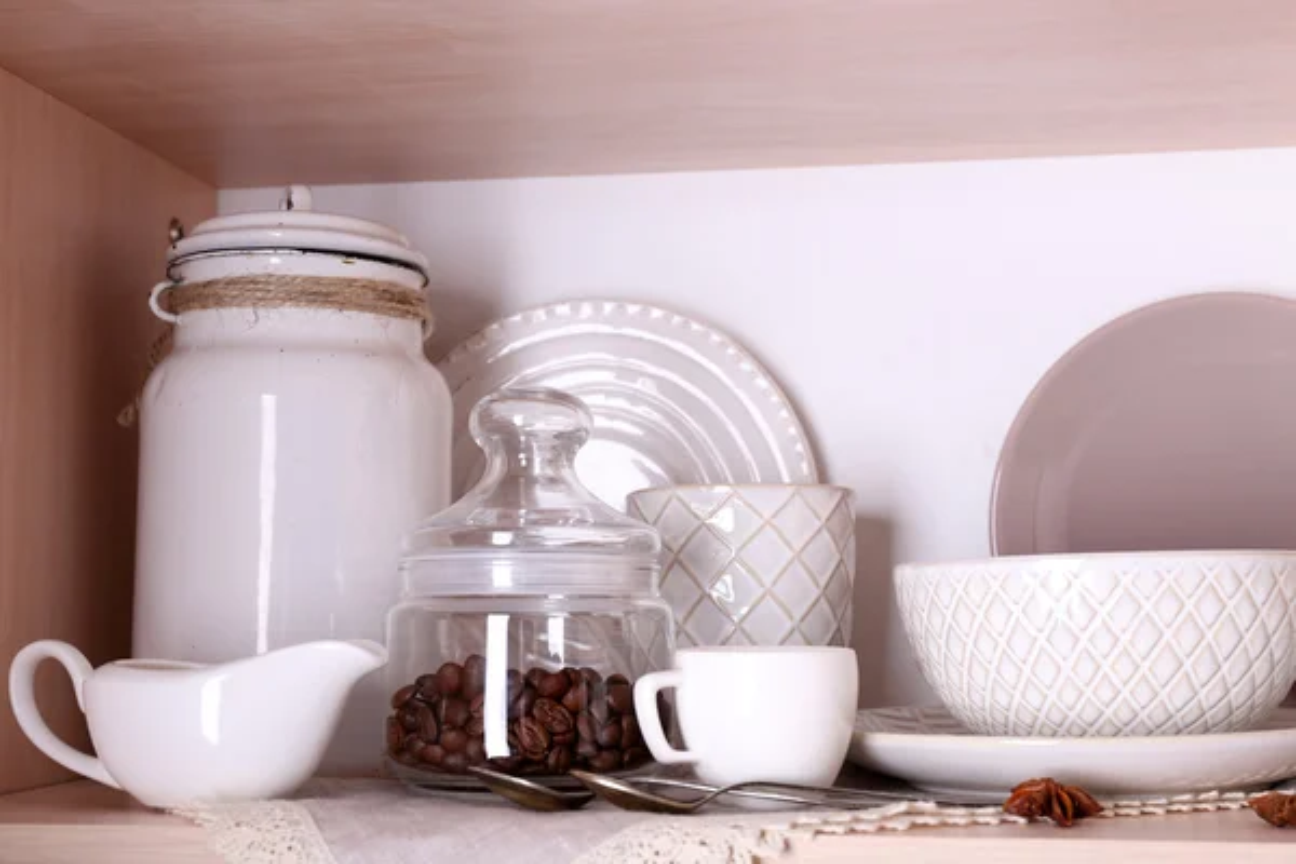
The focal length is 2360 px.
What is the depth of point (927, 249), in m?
1.22
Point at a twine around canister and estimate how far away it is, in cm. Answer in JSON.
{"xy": [275, 299], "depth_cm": 107.1}
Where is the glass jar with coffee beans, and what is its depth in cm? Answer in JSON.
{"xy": [523, 616], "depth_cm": 99.4}
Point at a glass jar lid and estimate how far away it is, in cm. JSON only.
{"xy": [530, 513], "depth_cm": 103.1}
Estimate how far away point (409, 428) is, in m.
1.08
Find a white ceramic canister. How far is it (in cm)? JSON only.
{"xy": [286, 446], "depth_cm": 105.3}
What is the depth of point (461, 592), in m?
1.00
